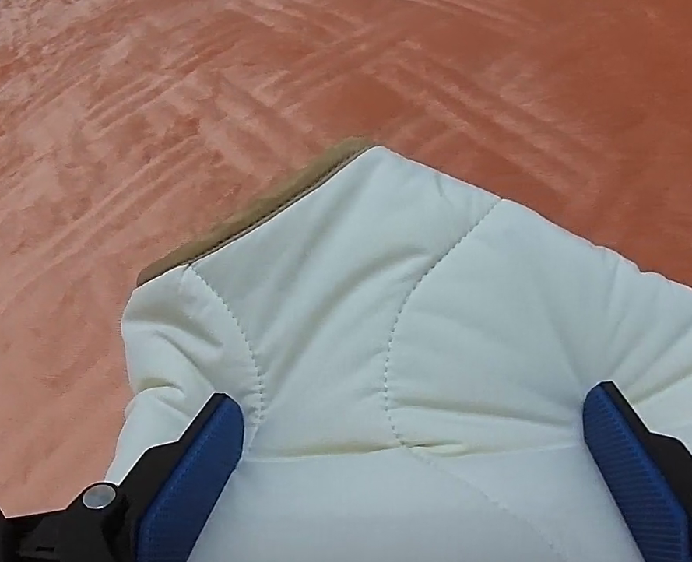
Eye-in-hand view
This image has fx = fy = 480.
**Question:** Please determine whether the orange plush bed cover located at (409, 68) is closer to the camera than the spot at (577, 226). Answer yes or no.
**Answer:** No

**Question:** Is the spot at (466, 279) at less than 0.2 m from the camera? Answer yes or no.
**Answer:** Yes

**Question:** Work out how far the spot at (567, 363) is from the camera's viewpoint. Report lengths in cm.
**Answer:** Around 11.4 cm

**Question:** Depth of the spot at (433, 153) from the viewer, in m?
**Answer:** Around 0.215 m

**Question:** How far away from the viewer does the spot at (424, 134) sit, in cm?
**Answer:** Around 22.3 cm

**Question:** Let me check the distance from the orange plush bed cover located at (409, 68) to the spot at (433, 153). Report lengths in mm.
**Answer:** Around 74 mm

